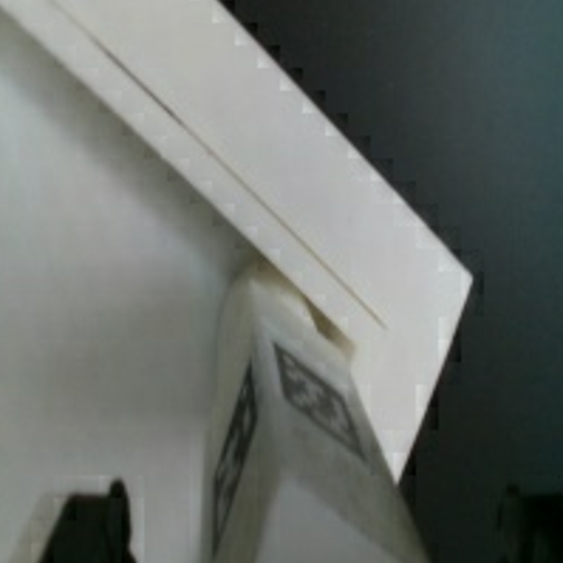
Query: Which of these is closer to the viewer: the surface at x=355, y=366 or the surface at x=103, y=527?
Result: The surface at x=103, y=527, I think.
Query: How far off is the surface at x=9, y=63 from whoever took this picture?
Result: Around 0.137 m.
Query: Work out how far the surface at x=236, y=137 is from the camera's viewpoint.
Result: I'd estimate 0.124 m.
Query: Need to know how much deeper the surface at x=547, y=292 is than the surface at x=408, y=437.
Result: The surface at x=547, y=292 sits 0.032 m further back.
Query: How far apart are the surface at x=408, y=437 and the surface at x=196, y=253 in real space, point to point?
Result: 0.078 m or so.
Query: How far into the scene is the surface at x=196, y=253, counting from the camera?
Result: Its depth is about 0.154 m.
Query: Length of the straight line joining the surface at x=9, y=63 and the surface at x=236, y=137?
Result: Estimated: 0.073 m.
